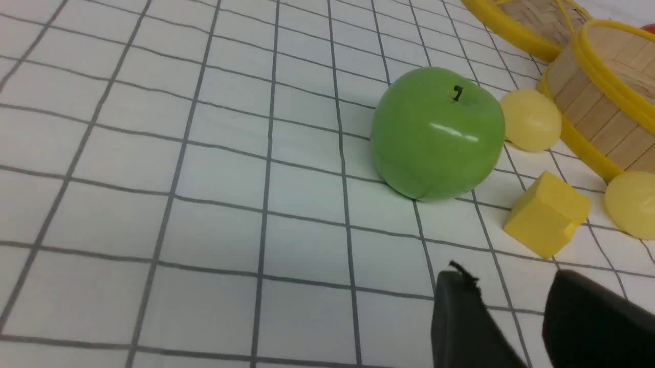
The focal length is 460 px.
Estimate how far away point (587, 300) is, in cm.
10.1
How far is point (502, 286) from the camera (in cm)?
27.0
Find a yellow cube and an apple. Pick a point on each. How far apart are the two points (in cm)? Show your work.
Yellow cube: at (547, 214), depth ≈ 28.3 cm
Apple: at (437, 132), depth ≈ 24.9 cm
Gap across the image ≈ 8.7 cm
Depth gap = 28.3 - 24.9 = 3.4 cm
Distance = √(gap across the image² + depth gap²) = √(8.7² + 3.4²) = 9.3 cm
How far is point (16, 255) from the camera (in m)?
0.19
